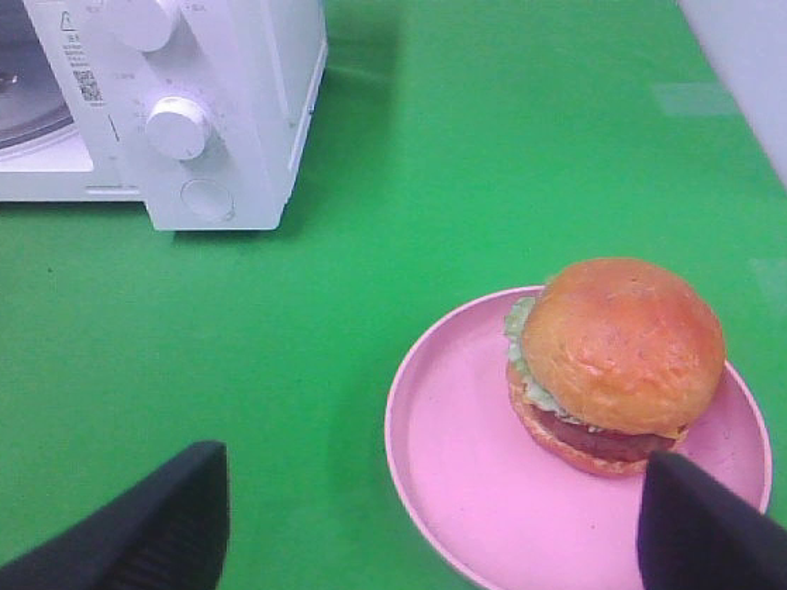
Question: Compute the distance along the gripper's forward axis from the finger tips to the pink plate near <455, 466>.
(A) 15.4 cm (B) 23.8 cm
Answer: B

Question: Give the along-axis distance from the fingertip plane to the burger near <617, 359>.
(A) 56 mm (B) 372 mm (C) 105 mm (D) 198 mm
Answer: D

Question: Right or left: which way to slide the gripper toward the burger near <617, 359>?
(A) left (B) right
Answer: B

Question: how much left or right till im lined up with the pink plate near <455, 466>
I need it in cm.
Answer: right 1.3 cm

